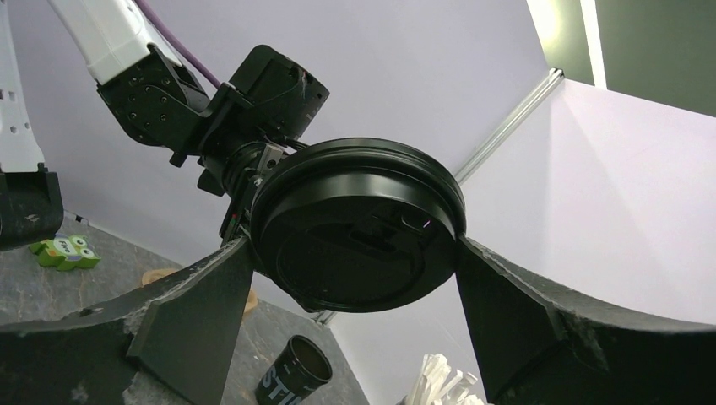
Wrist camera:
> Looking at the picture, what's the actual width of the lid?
3.3 inches.
